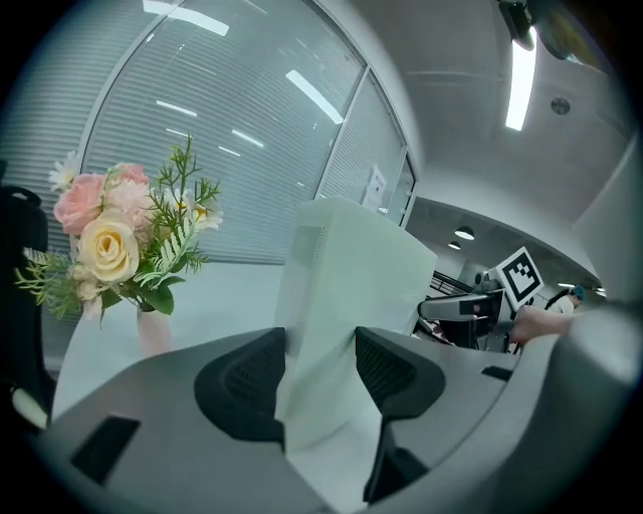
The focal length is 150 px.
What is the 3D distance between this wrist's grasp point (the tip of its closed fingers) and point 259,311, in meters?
0.416

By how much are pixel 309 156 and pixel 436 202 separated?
2.697 metres

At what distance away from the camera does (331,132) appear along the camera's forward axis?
0.806 meters

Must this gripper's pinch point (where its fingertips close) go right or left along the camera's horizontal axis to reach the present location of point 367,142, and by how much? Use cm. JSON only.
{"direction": "right", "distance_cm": 37.0}

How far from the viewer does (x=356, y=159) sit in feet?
3.453

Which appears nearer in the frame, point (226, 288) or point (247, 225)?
point (226, 288)

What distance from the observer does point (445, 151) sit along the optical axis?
6.968 ft

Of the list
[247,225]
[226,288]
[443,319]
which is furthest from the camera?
[247,225]

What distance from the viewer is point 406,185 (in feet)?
7.024

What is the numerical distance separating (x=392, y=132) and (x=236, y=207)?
170.3 cm

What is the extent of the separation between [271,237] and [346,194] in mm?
671

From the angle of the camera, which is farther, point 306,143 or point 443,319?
point 306,143

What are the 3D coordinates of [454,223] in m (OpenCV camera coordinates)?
(5.660, -1.395, 5.213)

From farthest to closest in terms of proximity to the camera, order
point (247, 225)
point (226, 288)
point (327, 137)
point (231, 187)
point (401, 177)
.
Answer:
point (401, 177) → point (327, 137) → point (247, 225) → point (231, 187) → point (226, 288)

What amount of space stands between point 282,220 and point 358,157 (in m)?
0.799

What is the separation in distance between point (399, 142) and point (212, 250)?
6.899 ft

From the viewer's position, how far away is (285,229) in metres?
0.878

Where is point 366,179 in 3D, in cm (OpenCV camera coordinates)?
(39.5, -68.2, 123.9)

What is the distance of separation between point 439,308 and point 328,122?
107.6 centimetres

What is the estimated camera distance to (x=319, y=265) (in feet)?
0.275

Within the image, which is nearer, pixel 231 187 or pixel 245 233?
pixel 231 187

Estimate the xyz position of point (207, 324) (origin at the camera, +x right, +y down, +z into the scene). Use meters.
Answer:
(-0.288, 0.174, 0.313)

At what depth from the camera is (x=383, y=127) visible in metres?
1.136

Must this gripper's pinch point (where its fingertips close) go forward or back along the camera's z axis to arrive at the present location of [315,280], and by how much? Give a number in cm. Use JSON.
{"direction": "back", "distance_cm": 2.5}

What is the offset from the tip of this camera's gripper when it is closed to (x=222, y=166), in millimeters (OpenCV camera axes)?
(-424, -432, 411)

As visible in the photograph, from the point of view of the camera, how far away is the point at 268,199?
0.735m

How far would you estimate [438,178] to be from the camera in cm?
224.6
